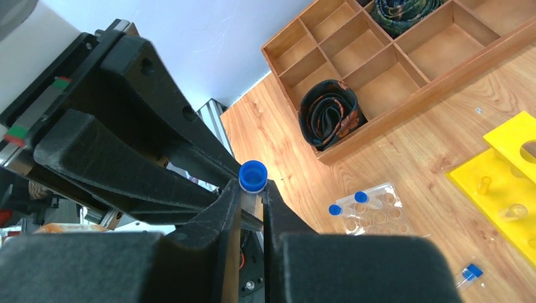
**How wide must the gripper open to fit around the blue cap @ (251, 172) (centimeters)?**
roughly 1.3 cm

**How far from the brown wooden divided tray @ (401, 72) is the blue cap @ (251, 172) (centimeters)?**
roughly 37.0 cm

